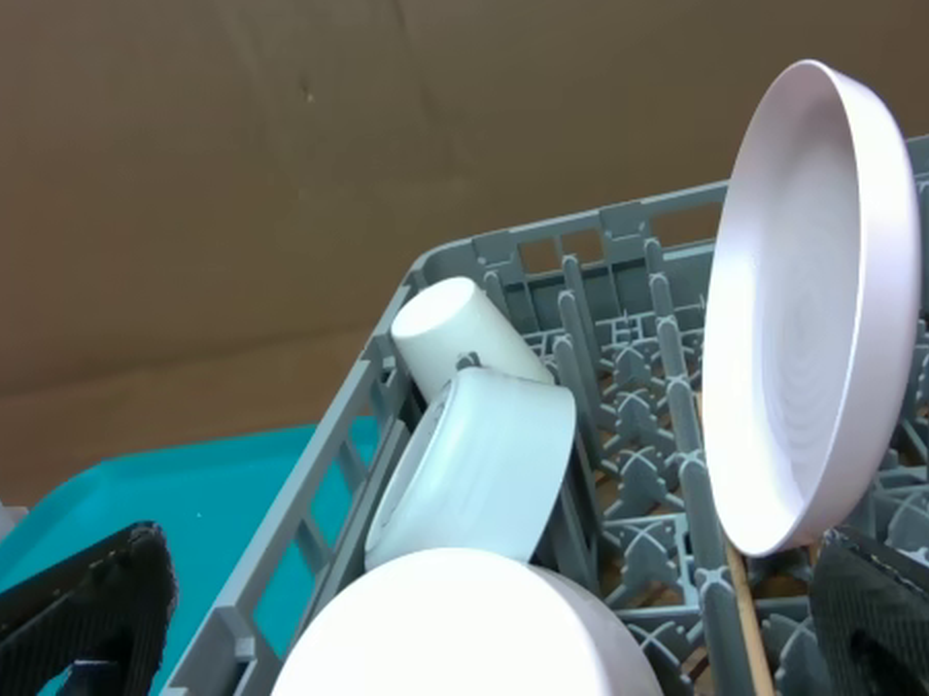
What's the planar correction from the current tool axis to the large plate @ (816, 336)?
right by 12.5 centimeters / down by 4.1 centimeters
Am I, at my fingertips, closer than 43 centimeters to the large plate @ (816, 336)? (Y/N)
Y
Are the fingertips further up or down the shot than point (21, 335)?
down
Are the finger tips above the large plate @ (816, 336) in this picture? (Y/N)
N
